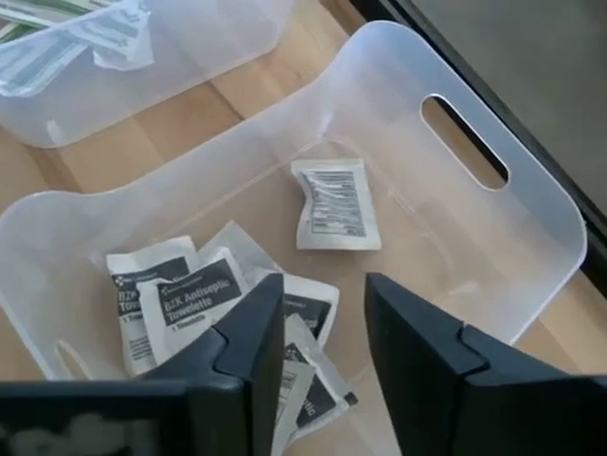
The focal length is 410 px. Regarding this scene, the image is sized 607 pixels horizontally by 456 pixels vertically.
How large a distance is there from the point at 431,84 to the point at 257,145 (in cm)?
9.7

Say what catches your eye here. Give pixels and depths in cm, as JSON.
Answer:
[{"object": "packet", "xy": [331, 203], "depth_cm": 23.2}]

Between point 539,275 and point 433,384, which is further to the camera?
point 539,275

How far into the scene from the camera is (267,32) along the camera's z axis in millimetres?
259

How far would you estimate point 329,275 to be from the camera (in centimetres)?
22.6

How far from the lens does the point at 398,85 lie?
0.210 metres

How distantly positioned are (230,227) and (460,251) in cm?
13.9

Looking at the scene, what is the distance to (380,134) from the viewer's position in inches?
10.51

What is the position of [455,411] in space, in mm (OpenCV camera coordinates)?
(23, 28, 63)

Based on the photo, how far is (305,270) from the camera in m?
0.224

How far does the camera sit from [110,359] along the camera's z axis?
0.186m

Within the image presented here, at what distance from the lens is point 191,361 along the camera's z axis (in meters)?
0.062

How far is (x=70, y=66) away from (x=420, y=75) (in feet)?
0.613

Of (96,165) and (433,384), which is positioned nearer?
(433,384)

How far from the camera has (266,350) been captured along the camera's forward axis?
7.0cm

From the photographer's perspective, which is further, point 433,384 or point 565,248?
point 565,248

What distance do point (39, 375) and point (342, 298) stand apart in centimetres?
14.6

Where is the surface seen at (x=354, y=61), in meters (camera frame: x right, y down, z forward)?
(0.025, -0.081, 0.199)
